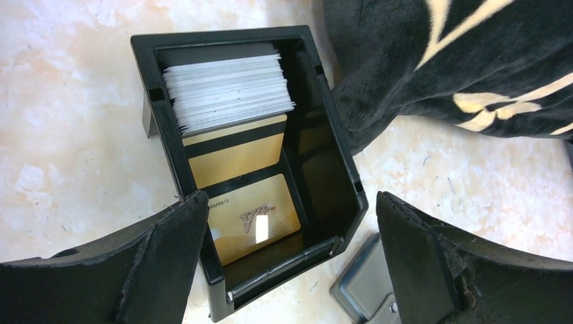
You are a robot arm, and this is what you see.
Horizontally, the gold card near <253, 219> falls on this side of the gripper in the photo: left
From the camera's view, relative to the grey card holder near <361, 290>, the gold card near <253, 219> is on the left.
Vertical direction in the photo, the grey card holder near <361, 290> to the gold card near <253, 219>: up.
